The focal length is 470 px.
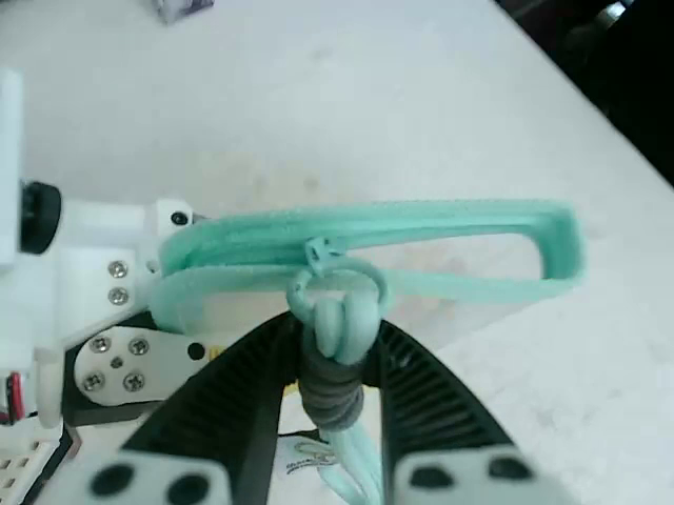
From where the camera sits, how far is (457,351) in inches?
13.71

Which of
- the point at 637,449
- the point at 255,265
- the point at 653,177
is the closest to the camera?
the point at 255,265

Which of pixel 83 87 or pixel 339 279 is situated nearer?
pixel 339 279

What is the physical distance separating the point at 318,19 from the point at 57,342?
1.367 ft

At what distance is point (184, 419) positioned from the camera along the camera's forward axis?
89mm

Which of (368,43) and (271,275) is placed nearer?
(271,275)

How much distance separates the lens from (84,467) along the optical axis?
72mm

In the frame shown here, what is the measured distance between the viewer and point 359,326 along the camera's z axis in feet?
0.371

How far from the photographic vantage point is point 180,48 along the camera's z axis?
0.415 m

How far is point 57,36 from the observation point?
1.306 ft

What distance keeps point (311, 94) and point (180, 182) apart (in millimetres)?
141

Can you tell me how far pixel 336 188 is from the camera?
38.9 cm

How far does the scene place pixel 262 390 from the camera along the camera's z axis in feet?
0.324

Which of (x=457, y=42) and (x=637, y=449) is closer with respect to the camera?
(x=637, y=449)

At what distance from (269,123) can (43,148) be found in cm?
17.1

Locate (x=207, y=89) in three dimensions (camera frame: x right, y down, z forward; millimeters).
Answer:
(-119, -138, 404)

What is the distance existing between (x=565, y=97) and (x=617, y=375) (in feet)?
0.871

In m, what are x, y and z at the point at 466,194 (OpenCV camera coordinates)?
(0.101, -0.050, 0.406)

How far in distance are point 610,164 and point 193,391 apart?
0.453 metres

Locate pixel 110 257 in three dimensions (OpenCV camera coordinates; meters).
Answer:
(-0.069, 0.001, 0.139)

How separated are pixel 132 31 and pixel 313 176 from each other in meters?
0.207

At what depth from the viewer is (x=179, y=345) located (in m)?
0.148

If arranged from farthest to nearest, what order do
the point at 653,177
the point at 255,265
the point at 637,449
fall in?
1. the point at 653,177
2. the point at 637,449
3. the point at 255,265
